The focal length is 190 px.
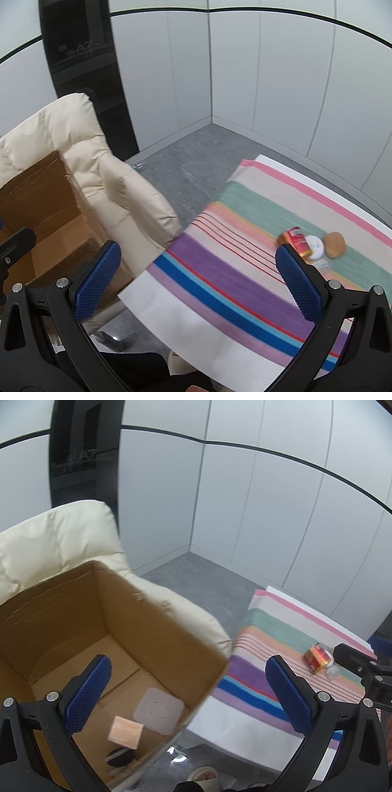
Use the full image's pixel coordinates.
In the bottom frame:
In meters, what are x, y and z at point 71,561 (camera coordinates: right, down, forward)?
(-0.329, -0.097, 0.408)

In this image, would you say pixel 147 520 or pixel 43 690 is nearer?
pixel 43 690

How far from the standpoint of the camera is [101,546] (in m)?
0.433

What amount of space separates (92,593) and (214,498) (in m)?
1.302

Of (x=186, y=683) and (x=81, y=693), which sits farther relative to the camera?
(x=186, y=683)

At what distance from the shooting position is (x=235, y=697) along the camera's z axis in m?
0.322

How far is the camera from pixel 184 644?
0.231m

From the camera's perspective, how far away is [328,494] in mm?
813

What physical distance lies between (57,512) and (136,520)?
73.8 centimetres

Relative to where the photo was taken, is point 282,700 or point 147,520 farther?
point 147,520

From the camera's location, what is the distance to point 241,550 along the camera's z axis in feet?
4.676

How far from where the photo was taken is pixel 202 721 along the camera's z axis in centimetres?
27.9

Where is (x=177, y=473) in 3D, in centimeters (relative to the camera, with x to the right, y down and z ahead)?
(-12.2, -86.0, 108.7)

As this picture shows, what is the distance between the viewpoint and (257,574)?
1437 millimetres

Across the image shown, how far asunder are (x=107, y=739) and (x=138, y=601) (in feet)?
0.898

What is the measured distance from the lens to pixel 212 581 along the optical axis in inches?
55.79

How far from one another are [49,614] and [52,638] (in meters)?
0.062
